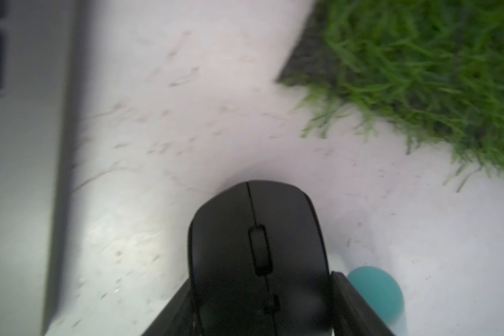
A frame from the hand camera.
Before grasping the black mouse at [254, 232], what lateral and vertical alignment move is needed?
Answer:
Left: 0.4 centimeters; up: 3.5 centimeters.
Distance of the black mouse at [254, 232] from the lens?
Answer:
7.6 centimeters.
